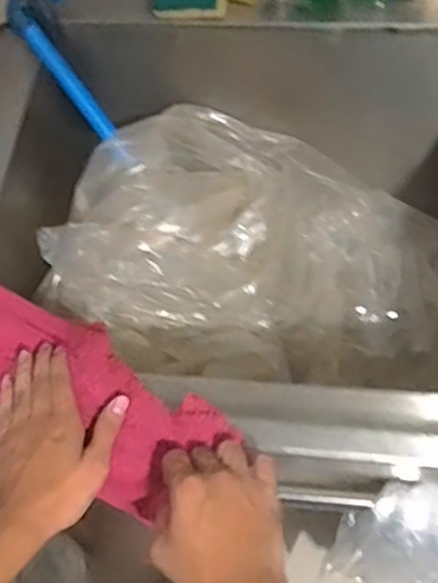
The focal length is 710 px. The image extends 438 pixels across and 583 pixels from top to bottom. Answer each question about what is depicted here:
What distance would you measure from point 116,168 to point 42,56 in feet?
0.48

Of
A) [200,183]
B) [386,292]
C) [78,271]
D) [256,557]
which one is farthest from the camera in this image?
[386,292]

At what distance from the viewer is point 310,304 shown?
0.91 meters

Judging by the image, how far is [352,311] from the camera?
0.95 m

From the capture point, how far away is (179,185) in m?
0.83

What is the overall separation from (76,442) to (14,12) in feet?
1.62

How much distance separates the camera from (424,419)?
22.95 inches

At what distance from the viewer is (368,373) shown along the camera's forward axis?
34.79 inches

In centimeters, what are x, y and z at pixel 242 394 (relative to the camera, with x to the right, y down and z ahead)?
(2.0, 9.0, 61.6)

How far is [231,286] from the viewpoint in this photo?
0.81 metres

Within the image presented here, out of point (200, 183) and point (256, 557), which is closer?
point (256, 557)

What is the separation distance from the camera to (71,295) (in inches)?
29.82

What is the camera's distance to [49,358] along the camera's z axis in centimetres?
61.0

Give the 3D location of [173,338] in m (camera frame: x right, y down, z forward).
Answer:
(-0.052, 0.054, 0.812)

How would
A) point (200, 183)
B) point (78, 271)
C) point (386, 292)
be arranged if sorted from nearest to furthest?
point (78, 271) → point (200, 183) → point (386, 292)

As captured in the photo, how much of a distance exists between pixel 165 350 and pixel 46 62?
0.35 metres

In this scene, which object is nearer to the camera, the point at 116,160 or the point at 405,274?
the point at 116,160

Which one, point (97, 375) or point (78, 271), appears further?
point (78, 271)

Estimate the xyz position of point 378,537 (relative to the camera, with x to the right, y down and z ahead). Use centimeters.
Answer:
(18.8, 29.0, 83.1)

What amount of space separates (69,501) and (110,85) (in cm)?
54.5

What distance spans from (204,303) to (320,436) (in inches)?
10.05

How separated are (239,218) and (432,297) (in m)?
0.31

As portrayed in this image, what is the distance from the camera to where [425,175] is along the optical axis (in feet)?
3.20
